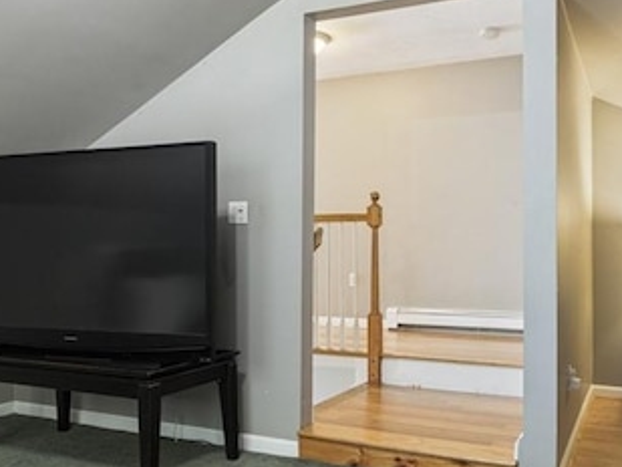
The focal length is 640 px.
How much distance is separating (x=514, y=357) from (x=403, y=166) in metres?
2.27

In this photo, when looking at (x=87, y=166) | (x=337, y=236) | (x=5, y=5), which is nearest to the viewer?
(x=5, y=5)

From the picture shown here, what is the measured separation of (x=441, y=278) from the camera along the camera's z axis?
5583mm

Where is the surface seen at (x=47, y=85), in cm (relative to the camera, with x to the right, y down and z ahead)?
(-123, -69, 317)

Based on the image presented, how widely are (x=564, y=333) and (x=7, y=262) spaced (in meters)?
2.69

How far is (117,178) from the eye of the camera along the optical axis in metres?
3.01

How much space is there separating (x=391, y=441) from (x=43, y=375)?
1600 millimetres

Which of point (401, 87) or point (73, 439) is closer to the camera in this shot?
point (73, 439)

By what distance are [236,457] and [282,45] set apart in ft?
6.67

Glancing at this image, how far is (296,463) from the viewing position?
3.02 metres

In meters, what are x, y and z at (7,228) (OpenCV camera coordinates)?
(-1.46, -0.02, 3.26)

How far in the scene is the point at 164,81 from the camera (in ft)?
11.3

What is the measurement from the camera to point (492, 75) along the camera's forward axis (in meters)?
5.41

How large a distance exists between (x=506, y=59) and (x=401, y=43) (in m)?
0.99

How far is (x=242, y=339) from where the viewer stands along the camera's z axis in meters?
3.28

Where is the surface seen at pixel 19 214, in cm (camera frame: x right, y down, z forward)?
(-139, -9, 323)

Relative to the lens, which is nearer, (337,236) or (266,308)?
(266,308)

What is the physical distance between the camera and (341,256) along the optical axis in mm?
5722

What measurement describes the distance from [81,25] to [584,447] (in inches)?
125

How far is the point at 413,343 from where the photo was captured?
4.82 metres

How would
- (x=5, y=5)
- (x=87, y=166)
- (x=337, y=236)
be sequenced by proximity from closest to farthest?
(x=5, y=5)
(x=87, y=166)
(x=337, y=236)

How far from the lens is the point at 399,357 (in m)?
4.23

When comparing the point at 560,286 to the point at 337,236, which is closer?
the point at 560,286
